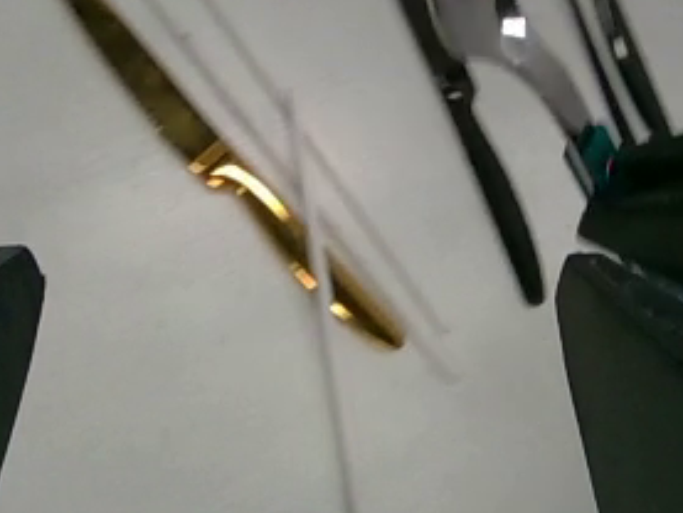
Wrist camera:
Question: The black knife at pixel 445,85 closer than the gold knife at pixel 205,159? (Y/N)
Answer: N

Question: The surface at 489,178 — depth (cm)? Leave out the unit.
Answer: 43.6

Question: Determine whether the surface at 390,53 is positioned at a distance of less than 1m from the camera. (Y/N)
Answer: Y

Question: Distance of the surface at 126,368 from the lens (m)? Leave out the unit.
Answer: 0.352

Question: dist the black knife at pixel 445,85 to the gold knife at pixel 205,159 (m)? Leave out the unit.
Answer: 0.122

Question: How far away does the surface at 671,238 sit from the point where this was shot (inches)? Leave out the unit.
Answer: 8.9

